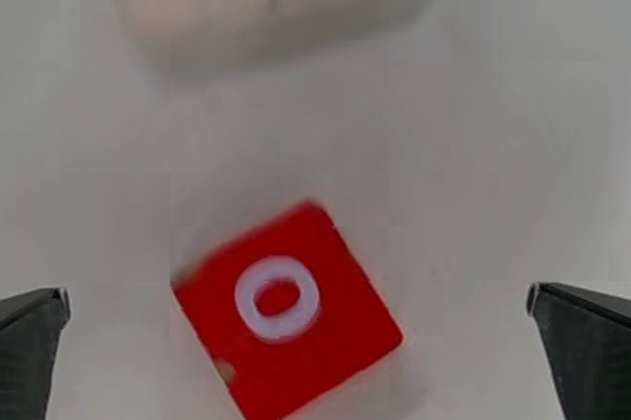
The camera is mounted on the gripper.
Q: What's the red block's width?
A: 0.033 m
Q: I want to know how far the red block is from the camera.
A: 0.128 m
